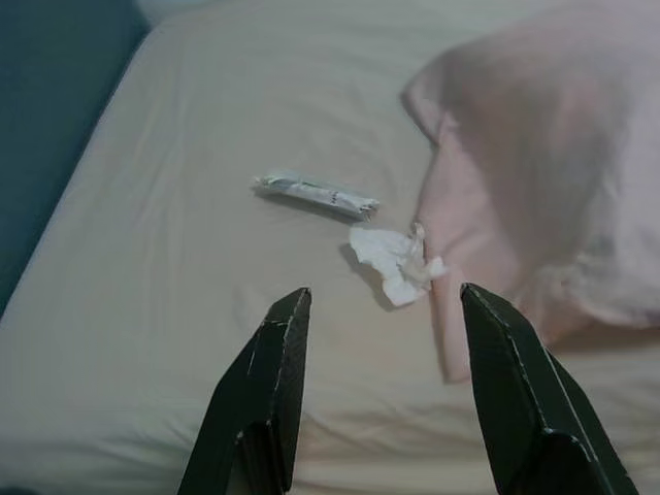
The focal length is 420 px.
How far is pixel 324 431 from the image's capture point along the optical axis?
12.59 inches

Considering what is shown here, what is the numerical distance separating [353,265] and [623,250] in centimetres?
21.0

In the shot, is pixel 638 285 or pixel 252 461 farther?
pixel 638 285

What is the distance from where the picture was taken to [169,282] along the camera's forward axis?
0.409 metres

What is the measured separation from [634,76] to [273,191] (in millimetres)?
334

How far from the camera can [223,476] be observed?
6.2 centimetres

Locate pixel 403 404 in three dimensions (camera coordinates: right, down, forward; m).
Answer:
(0.050, 0.116, 0.312)

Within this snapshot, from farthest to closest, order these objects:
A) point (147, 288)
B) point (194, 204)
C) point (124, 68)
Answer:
point (124, 68) → point (194, 204) → point (147, 288)

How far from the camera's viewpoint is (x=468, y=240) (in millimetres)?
364

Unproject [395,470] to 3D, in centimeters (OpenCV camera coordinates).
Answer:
(4.9, 18.2, 34.5)

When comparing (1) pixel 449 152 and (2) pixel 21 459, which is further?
(1) pixel 449 152

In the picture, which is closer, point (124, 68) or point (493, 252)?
point (493, 252)

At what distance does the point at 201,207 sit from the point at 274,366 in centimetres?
42.6

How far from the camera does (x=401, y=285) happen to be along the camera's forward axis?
1.165 feet

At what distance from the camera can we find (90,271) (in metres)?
0.432

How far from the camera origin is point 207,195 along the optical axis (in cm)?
49.0

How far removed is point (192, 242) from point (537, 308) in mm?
328

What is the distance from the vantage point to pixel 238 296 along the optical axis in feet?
1.268

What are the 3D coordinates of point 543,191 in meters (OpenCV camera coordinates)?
(0.152, -0.040, 0.310)

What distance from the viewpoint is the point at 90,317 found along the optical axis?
0.395 meters

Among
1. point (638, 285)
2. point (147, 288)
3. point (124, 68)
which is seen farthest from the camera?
point (124, 68)

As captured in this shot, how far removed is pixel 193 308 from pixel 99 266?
129 mm
